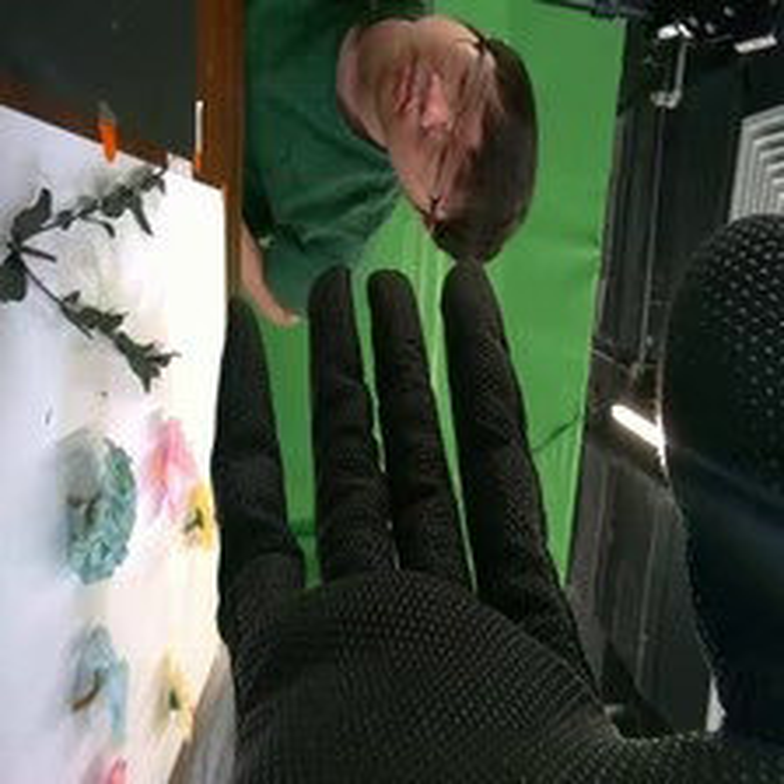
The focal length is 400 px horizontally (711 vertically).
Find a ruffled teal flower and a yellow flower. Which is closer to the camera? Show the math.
Ruffled teal flower: pixel (103, 484), depth ≈ 22.1 cm
Yellow flower: pixel (201, 523), depth ≈ 37.3 cm
Depths: 22.1 < 37.3
Answer: ruffled teal flower
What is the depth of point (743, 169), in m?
1.765
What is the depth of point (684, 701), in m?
1.946
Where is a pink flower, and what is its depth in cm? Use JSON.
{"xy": [169, 474], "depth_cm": 29.9}
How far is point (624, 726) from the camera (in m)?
2.342
